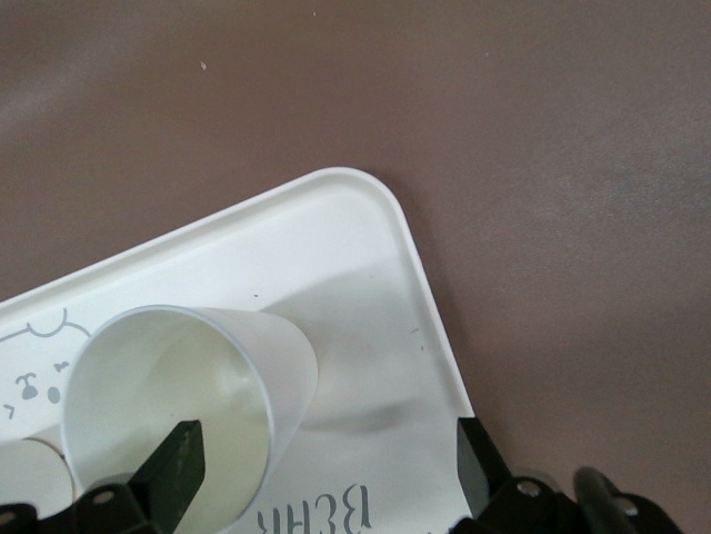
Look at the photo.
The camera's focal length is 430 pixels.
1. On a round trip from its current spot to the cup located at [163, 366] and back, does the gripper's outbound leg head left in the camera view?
yes
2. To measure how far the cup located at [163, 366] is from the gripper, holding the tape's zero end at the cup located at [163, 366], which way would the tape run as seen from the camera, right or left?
right
